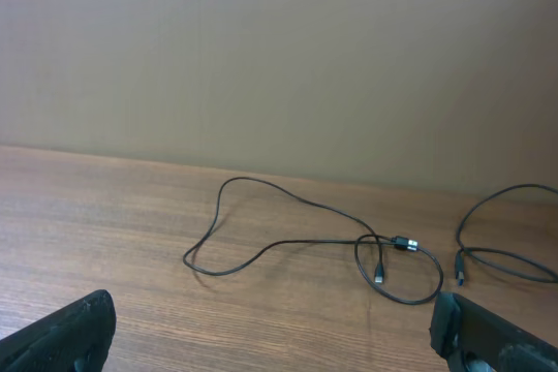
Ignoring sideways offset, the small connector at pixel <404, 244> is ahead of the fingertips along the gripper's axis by 303 millimeters.
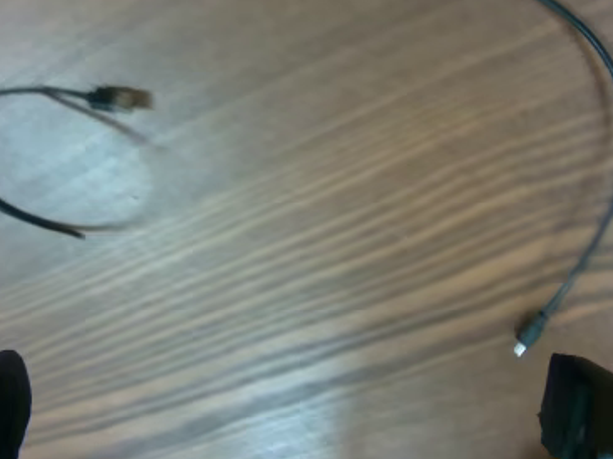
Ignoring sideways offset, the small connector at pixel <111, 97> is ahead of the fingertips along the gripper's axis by 256 millimeters.
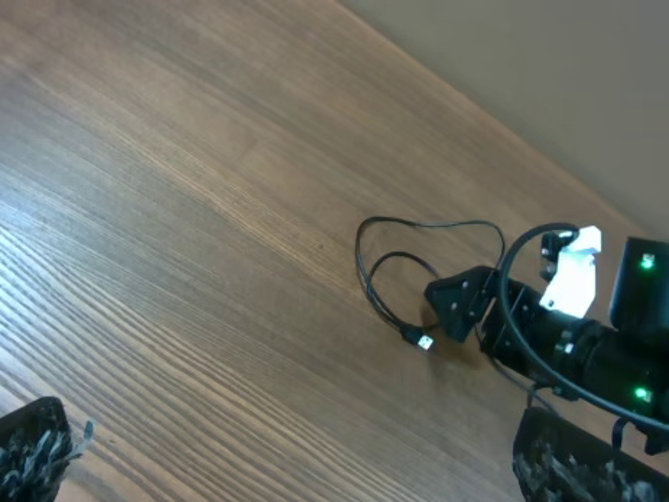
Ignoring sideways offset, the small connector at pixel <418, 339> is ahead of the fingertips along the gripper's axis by 315 millimeters.
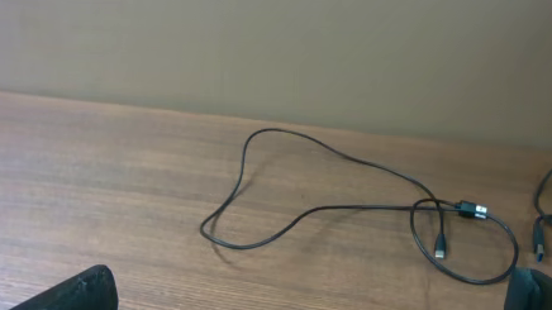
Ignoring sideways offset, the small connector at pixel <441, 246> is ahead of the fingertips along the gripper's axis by 246 millimeters.
